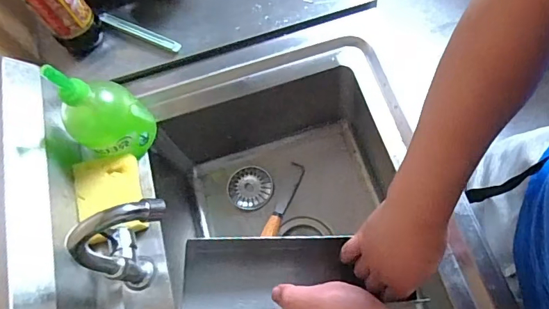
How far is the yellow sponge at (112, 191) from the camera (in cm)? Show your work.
Endpoints: (130, 155), (131, 230)
Real span ≈ 9.5 cm
Apparent span = √((131 − 130)² + (230 − 155)²) = 75 px
Focal length ≈ 440 px
Depth = focal length × real span / apparent span = 440 × 9.5 / 75 = 55.7 cm
